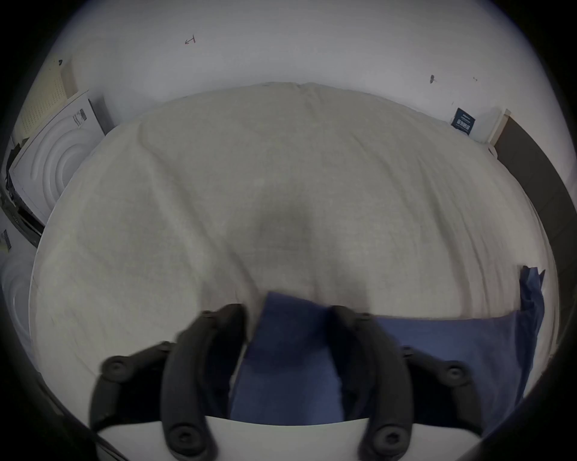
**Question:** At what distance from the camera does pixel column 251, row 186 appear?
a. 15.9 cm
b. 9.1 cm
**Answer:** a

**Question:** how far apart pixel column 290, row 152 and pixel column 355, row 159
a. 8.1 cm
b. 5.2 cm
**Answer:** a

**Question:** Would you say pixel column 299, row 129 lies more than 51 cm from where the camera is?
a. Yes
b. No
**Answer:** b

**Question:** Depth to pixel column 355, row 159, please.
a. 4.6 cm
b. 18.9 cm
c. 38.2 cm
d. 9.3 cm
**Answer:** b

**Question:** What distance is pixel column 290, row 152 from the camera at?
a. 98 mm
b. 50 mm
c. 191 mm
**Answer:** c

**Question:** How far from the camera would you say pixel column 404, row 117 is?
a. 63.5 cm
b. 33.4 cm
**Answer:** b

